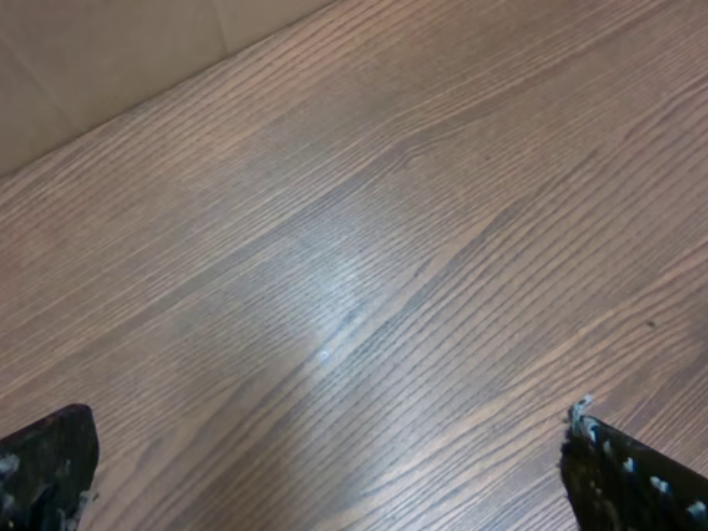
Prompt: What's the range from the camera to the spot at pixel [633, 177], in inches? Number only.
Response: 17.5

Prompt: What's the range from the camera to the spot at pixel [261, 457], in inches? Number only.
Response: 14.3

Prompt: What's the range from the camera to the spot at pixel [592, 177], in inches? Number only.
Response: 17.3

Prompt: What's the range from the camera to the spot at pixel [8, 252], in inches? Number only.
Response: 15.0

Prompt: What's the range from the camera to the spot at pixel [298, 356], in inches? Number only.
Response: 15.1

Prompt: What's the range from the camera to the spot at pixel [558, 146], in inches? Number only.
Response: 17.5

